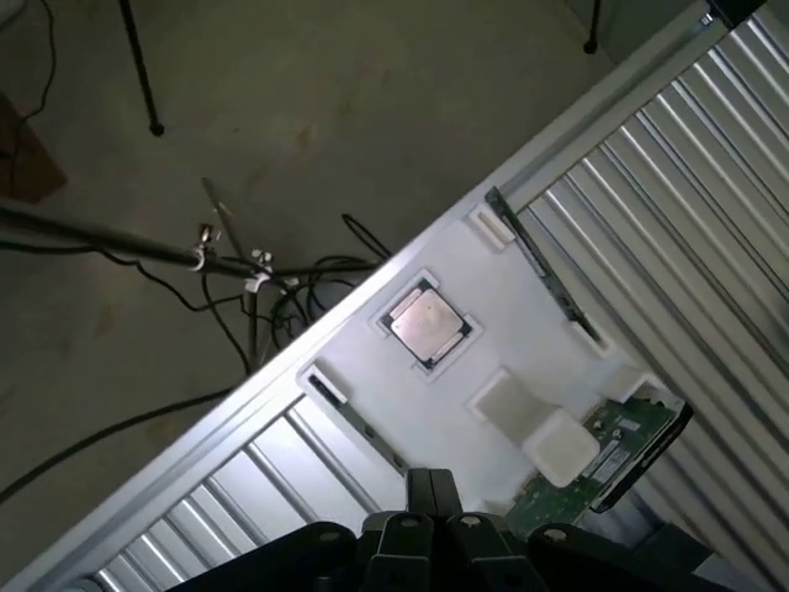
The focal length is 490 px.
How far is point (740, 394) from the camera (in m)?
0.382
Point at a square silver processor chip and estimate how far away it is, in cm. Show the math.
Location: (423, 321)
Opposite edges: (403, 300), (450, 349)
Size in pixels = sqrt((450 - 403)**2 + (349 - 300)**2) = 68 px
Real size ~ 5.0 cm
Depth = focal length * real size / size in pixels = 490 * 5.0 / 68 = 36.0 cm
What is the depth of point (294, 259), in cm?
122.5
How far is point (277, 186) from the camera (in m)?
1.237
